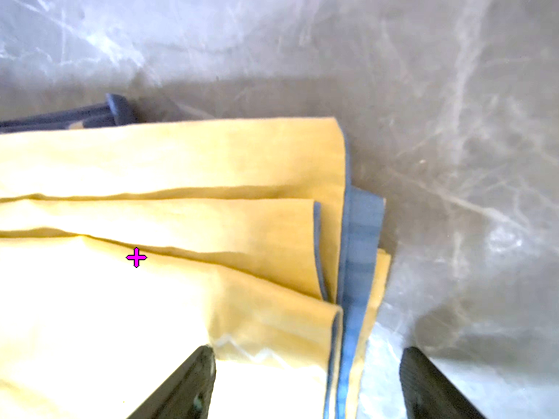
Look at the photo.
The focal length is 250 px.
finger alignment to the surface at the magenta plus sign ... left by 2.5 in; up by 1.3 in
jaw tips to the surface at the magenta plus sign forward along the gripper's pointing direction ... 0.6 in
